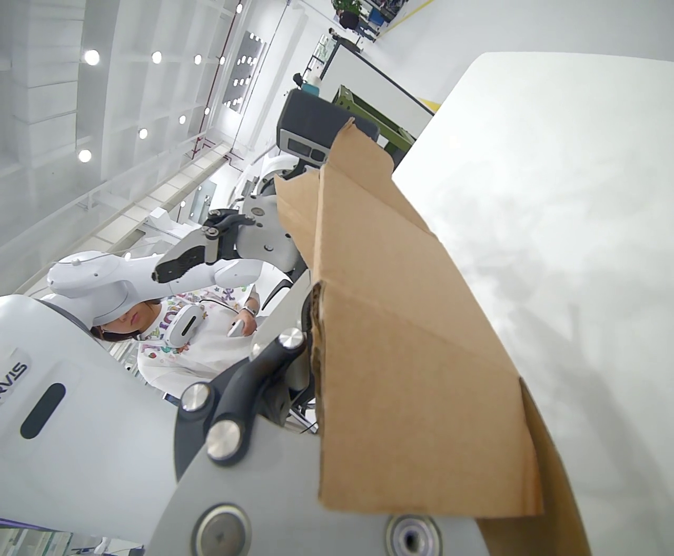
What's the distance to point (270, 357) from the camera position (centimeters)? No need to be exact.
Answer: Approx. 7 centimeters.
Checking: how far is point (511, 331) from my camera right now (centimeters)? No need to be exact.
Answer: Approx. 22 centimeters.
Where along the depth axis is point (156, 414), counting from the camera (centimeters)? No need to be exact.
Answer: Approx. 39 centimeters.
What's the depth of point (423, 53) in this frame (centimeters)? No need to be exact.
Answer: Approx. 236 centimeters.
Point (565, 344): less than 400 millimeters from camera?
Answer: Yes.
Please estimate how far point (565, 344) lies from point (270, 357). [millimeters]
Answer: Approx. 228 millimeters.
